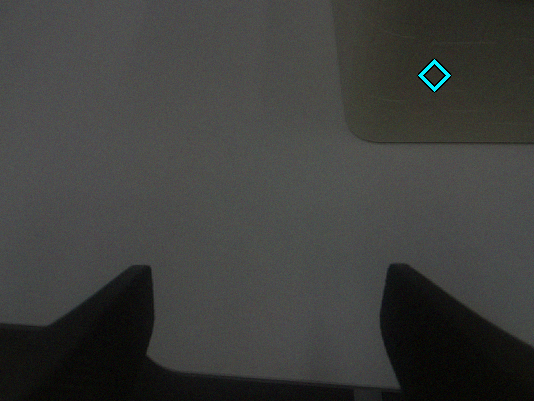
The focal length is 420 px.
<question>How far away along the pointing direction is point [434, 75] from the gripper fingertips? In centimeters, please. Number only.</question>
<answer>23.2</answer>
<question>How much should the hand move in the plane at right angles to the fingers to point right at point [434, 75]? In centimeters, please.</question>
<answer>right: 13.5 and up: 3.6</answer>
